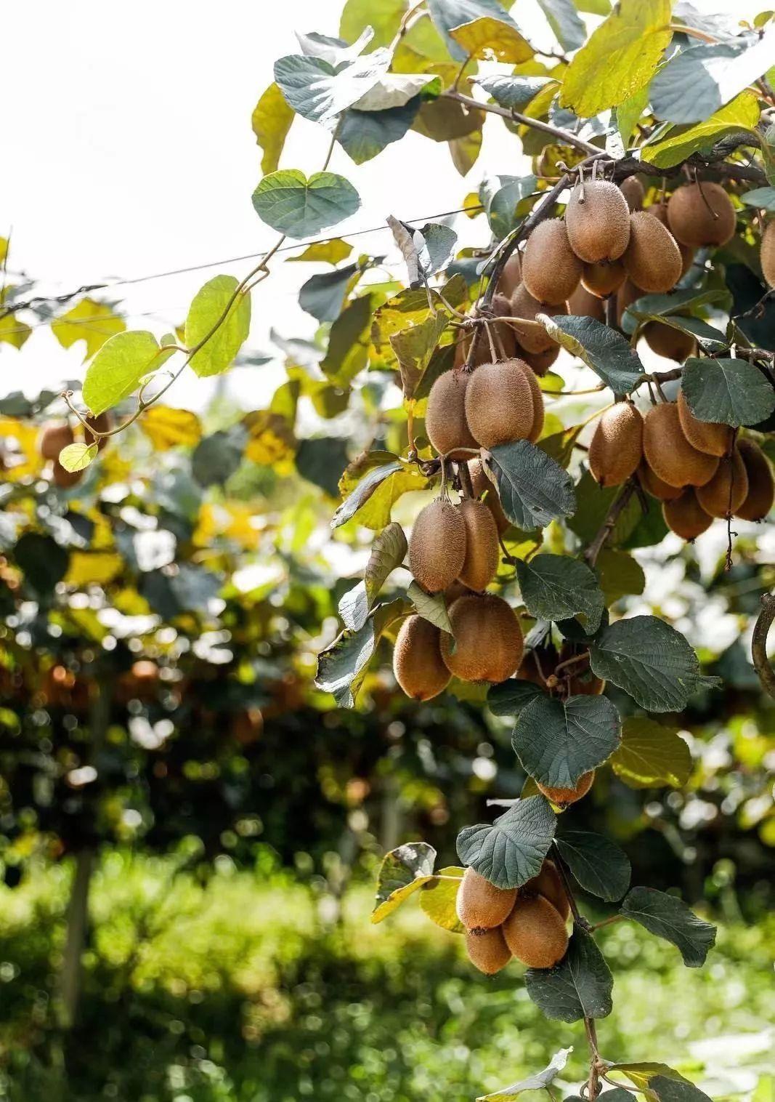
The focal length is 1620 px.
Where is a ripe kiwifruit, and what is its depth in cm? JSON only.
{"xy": [437, 546], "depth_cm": 108.4}
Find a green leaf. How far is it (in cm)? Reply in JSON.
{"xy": [648, 662], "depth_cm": 112.3}
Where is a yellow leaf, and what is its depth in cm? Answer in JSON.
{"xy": [87, 325], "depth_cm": 183.0}
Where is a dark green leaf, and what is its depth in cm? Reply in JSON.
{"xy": [672, 922], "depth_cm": 112.1}
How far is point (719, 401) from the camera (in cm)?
114.5
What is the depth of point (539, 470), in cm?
108.4
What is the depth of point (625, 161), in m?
1.269
